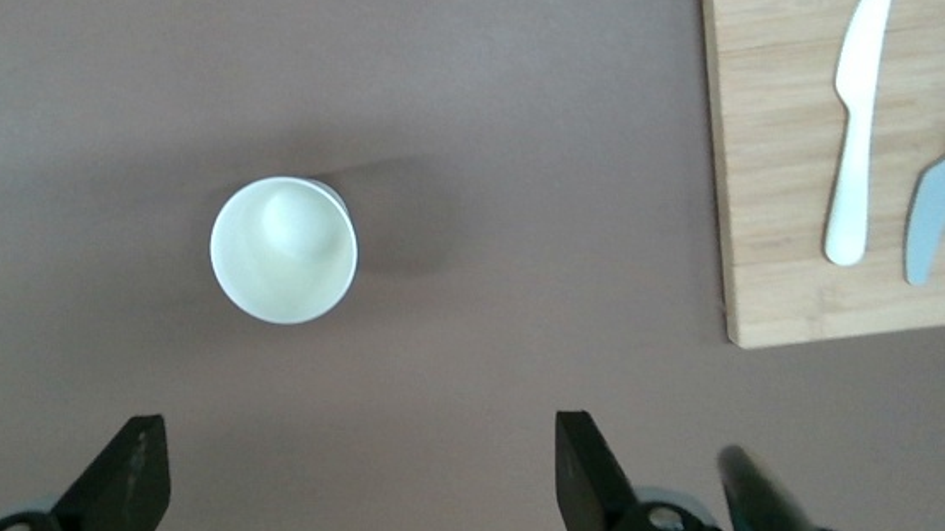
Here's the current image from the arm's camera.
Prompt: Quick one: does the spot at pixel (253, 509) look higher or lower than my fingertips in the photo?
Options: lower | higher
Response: lower

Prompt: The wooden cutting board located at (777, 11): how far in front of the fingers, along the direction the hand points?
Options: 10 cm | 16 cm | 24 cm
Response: 24 cm

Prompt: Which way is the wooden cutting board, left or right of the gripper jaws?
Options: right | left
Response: right

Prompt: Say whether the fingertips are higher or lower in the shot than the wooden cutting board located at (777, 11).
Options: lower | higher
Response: lower

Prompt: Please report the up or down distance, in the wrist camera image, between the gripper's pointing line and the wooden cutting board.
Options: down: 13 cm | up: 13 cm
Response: up: 13 cm

